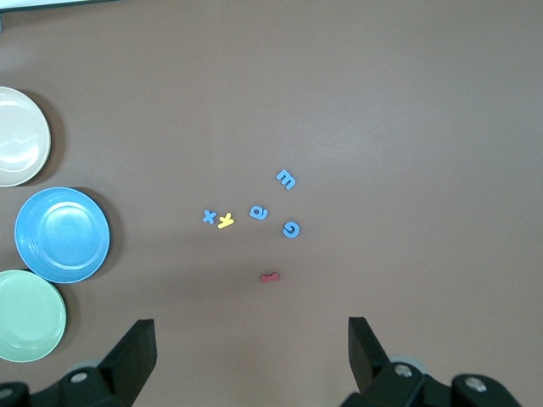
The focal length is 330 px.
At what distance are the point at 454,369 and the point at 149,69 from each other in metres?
0.871

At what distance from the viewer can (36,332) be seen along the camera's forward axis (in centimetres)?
69.8

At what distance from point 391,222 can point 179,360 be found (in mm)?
530

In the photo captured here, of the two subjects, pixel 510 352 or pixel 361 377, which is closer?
pixel 361 377

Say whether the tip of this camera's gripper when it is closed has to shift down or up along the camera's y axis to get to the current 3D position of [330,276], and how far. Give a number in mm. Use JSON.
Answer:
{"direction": "down", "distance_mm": 87}

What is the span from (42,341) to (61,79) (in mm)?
552

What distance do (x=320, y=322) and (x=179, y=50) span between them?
0.619 meters

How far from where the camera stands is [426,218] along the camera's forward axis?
2.130ft

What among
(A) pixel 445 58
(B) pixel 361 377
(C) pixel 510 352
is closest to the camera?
(B) pixel 361 377

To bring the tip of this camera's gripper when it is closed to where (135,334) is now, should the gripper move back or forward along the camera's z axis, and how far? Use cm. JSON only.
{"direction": "back", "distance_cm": 3.3}

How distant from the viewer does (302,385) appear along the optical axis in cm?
68.9

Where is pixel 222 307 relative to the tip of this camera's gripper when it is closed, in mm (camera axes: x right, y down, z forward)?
(-95, 154, 520)

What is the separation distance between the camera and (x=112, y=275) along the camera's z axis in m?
0.689

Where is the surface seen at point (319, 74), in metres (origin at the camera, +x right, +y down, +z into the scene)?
(0.090, -0.254, 0.637)

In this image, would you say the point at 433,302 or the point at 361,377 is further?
the point at 433,302

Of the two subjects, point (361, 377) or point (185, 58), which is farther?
point (185, 58)

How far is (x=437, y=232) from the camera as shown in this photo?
2.135ft

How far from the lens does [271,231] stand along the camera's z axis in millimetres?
666

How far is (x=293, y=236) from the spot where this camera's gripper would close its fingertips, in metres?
0.499

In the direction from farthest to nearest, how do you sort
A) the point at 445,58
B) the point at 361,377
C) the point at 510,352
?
1. the point at 510,352
2. the point at 445,58
3. the point at 361,377

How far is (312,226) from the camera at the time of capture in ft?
2.171

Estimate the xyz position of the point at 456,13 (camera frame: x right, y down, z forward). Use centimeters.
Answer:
(34.7, -36.2, 61.5)

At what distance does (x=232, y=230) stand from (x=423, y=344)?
0.459 m

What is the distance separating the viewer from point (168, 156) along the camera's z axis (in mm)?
664

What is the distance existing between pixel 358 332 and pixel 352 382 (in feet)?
2.146

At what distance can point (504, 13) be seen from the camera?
611 millimetres

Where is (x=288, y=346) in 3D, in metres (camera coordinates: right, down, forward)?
(0.031, 0.296, 0.684)
